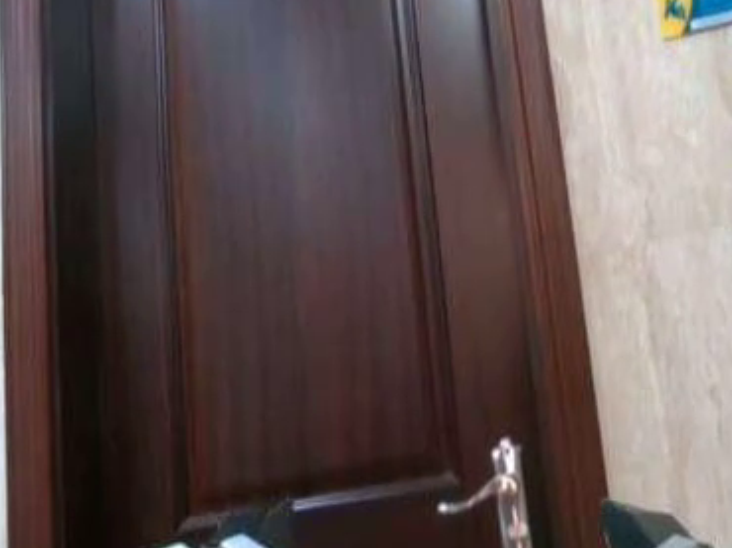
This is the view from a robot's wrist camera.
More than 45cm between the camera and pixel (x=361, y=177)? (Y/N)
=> Y
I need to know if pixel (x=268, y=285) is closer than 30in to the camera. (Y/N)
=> N
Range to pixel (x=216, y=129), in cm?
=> 109.3cm
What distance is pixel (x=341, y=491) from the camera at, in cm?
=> 96.5cm
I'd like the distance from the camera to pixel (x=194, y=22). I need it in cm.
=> 113.0cm
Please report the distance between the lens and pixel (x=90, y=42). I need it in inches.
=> 45.6in
